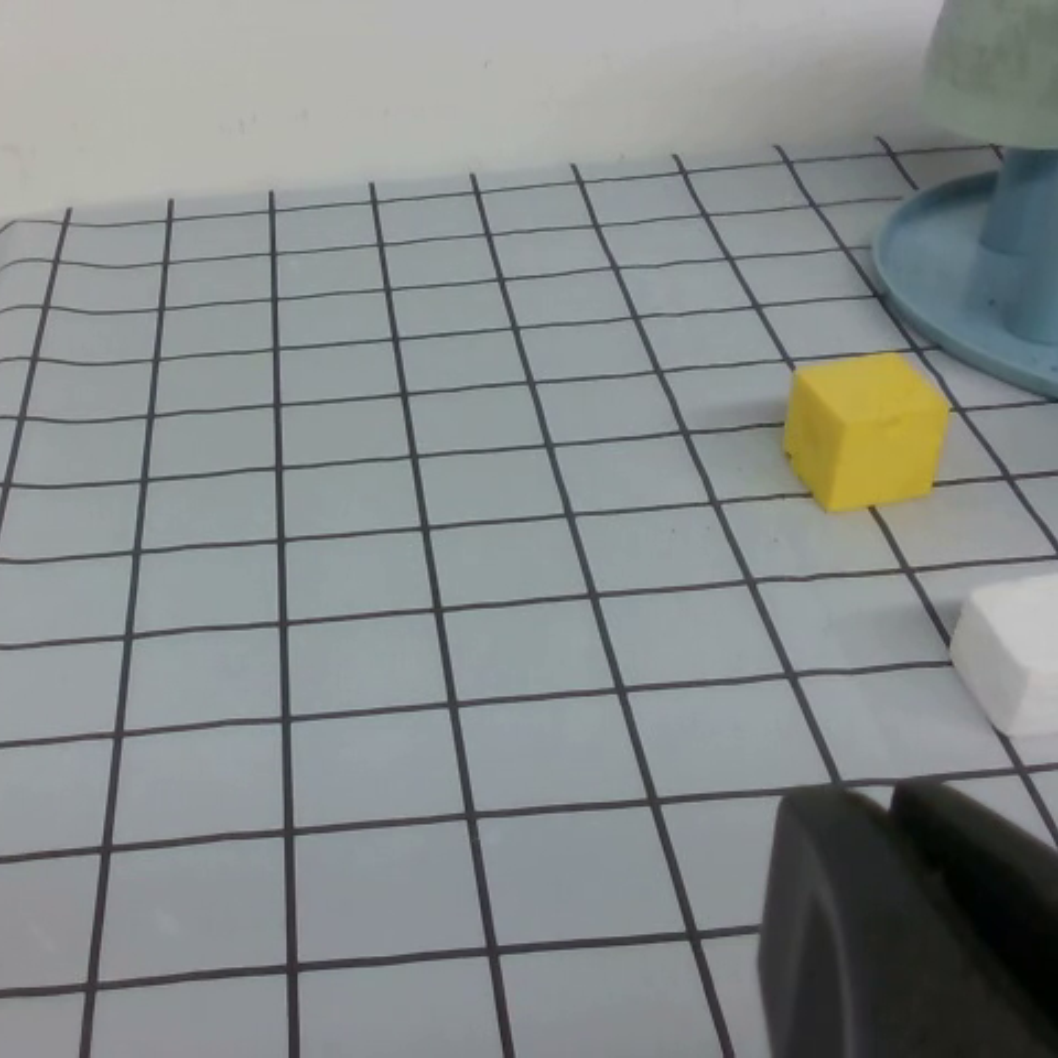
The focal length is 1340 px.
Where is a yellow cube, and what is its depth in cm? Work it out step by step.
Position in the image: (865, 435)
Opposite edges: (784, 446), (947, 415)
Size in the image = sqrt((947 - 784)**2 + (446 - 415)**2) = 166 px
True size ~ 5.8 cm
Depth = focal length * true size / size in the image = 1340 * 5.8 / 166 = 46.8 cm
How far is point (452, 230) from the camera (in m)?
0.677
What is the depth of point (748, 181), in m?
0.700
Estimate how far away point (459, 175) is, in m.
0.726
